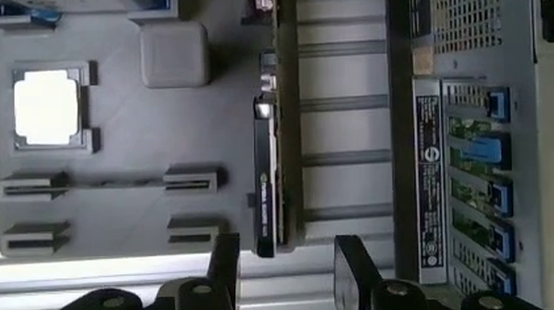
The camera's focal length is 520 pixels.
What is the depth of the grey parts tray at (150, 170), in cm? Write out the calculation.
Actual size ≈ 16.7 cm
Opposite edges: (129, 17), (140, 253)
Size in pixels = √((140 − 129)² + (253 − 17)²) = 236 px
Depth = focal length × actual size ÷ size in pixels = 520 × 16.7 ÷ 236 = 36.8 cm
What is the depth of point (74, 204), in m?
0.365
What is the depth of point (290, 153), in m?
0.364
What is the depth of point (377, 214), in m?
0.375
